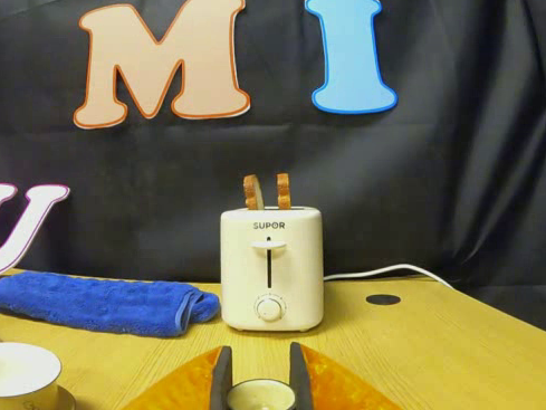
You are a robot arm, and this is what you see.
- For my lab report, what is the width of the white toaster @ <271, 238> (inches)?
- 5.1 inches.
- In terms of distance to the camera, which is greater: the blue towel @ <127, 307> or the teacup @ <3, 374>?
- The blue towel.
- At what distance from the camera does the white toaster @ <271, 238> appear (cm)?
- 43.0 centimetres.
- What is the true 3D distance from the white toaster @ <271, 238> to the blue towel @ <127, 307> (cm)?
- 23.7 centimetres.
